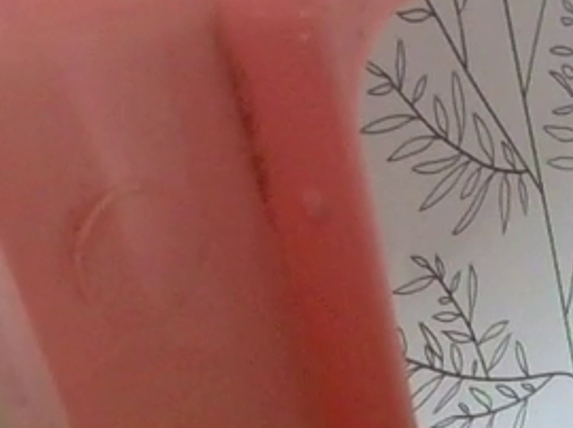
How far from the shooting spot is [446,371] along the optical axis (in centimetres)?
12.9

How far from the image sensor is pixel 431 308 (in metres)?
0.123

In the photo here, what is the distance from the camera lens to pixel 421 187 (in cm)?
11.5

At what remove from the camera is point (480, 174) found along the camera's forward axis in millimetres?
123

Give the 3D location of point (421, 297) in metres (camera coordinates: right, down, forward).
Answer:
(0.019, 0.012, 0.121)

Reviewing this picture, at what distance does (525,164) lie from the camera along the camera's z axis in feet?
0.423

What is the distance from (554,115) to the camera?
0.131 meters

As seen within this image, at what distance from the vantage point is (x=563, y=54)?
128mm

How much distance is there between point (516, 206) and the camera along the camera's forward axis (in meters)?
0.130

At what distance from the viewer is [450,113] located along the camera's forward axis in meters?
0.115

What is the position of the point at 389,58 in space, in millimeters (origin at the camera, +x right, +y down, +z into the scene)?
(13, -20, 106)

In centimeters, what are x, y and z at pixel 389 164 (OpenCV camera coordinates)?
(1.4, -0.7, 11.0)
